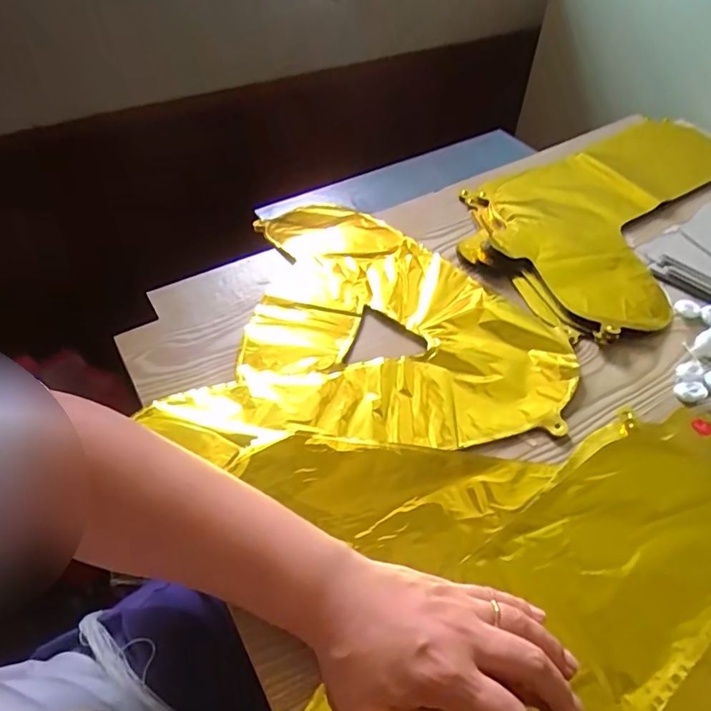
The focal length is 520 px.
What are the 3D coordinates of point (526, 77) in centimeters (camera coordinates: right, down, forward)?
(35.9, -58.3, 108.7)

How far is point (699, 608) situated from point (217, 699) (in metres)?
0.362

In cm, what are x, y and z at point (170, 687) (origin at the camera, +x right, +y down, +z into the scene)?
(-14.9, 26.8, 41.8)

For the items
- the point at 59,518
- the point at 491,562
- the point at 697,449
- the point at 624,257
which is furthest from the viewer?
the point at 624,257

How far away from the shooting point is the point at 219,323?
483 mm

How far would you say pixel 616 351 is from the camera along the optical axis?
0.476 m

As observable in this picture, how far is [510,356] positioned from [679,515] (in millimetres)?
172

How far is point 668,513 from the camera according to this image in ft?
1.211

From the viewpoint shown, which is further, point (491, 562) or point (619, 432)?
point (619, 432)

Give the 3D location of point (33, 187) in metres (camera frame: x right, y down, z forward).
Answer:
(-0.423, -0.221, 0.681)

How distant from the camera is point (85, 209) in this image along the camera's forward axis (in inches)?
27.00

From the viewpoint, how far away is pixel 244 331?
472 mm

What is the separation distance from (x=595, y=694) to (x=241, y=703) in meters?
0.277

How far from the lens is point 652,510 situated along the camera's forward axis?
14.59 inches

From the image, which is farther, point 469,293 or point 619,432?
point 469,293

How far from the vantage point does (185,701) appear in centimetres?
41.5

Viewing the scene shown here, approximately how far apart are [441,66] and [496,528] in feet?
3.213

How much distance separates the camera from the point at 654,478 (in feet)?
1.268

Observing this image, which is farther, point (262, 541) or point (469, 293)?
point (469, 293)

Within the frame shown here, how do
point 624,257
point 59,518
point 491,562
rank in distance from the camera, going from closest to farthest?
1. point 59,518
2. point 491,562
3. point 624,257

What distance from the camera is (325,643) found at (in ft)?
0.901

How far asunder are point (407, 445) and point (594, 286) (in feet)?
0.916

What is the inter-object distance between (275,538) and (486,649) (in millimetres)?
126
